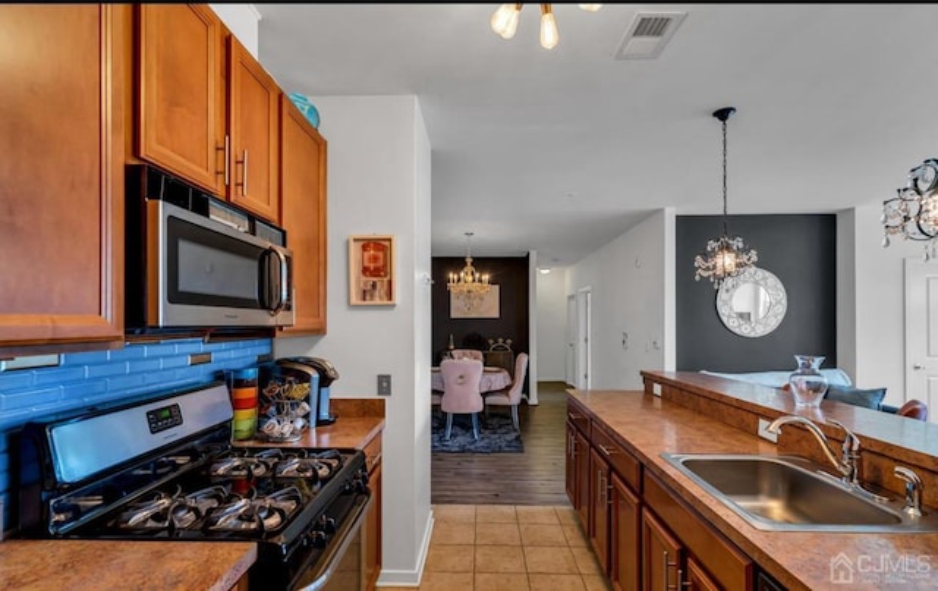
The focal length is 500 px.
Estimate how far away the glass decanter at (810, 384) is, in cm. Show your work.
Opposite edges: (808, 355), (808, 407)
Real size ≈ 21.8 cm
Size in the image = 407 - 355 = 52 px
Depth = focal length * real size / size in the image = 500 * 21.8 / 52 = 209.6 cm
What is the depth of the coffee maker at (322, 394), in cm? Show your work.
Opposite edges: (286, 357), (330, 423)
Real size ≈ 36.4 cm
Size in the image = sqrt((330 - 286)^2 + (423 - 357)^2) = 79 px
Depth = focal length * real size / size in the image = 500 * 36.4 / 79 = 230.4 cm
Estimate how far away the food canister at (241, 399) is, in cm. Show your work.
Opposite edges: (243, 368), (245, 440)
Real size ≈ 29.4 cm
Size in the image = sqrt((245 - 243)^2 + (440 - 368)^2) = 72 px
Depth = focal length * real size / size in the image = 500 * 29.4 / 72 = 204.2 cm
